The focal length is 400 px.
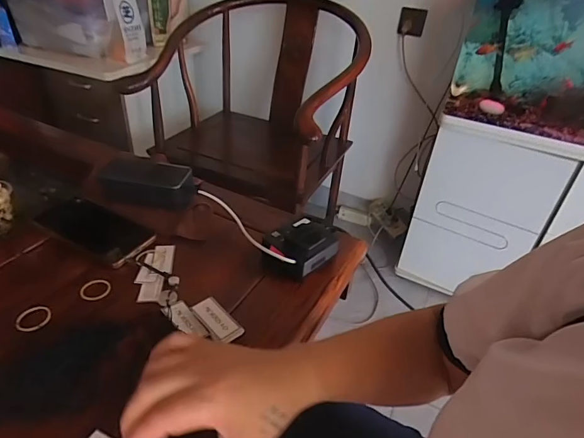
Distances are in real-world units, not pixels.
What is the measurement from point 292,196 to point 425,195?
0.465 metres

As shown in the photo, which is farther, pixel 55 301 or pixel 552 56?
pixel 552 56

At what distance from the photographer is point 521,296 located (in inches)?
11.17

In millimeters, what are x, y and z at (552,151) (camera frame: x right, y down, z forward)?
(754, -196, 1156)

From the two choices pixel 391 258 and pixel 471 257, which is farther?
pixel 391 258

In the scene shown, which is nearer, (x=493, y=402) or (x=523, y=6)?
(x=493, y=402)

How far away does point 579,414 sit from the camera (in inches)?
7.53

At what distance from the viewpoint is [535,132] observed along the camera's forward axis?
116.9 centimetres

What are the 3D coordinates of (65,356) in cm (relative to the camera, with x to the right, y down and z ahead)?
(-22.5, 13.6, 39.6)

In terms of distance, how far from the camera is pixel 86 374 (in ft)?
1.261

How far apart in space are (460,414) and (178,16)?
74.82 inches

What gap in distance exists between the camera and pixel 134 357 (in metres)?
0.397

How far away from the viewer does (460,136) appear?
1235 mm

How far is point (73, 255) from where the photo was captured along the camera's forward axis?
51.4 centimetres

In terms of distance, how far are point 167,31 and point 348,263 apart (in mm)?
1576

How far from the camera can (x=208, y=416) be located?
0.267m

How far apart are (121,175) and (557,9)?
4.563ft

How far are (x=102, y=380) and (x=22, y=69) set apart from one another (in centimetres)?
165.7

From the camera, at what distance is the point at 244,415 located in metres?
0.276

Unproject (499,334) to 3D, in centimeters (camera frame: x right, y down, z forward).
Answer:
(15.3, 8.5, 29.5)

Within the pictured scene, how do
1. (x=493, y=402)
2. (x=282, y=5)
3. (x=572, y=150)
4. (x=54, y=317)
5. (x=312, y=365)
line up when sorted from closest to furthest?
1. (x=493, y=402)
2. (x=312, y=365)
3. (x=54, y=317)
4. (x=572, y=150)
5. (x=282, y=5)

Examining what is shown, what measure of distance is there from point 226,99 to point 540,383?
2.127m

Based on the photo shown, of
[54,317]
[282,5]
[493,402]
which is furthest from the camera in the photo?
[282,5]
